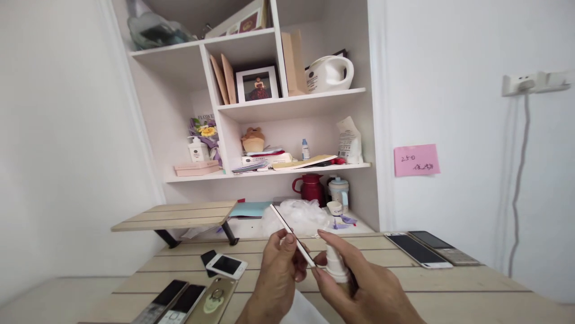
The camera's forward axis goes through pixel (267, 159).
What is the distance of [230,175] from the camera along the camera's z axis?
580 millimetres

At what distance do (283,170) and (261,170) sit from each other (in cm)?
9.1

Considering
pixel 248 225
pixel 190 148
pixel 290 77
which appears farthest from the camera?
pixel 190 148

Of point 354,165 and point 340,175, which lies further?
point 340,175

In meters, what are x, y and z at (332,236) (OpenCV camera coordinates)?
(0.089, 0.140, 0.194)

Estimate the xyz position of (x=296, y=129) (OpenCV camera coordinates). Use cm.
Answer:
(18.3, -25.1, 89.3)

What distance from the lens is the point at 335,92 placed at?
0.513 metres

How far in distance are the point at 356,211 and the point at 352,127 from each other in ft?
1.896

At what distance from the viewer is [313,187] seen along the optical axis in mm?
807

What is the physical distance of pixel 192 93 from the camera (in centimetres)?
88.2

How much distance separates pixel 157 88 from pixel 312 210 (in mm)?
1023

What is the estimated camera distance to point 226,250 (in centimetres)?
52.3

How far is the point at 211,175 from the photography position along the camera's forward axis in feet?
2.033

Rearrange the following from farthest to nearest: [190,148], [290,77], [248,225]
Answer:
[190,148] > [248,225] > [290,77]

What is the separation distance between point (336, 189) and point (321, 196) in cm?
11.6

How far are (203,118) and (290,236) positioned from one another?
93.8 cm

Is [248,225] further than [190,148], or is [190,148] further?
[190,148]

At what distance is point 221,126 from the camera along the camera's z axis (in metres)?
0.556

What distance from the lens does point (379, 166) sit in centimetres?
51.0

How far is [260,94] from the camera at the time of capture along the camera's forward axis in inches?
23.97

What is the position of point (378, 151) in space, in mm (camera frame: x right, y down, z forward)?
(390, -34, 499)

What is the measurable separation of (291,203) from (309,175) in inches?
8.91

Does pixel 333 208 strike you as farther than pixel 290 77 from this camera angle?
Yes
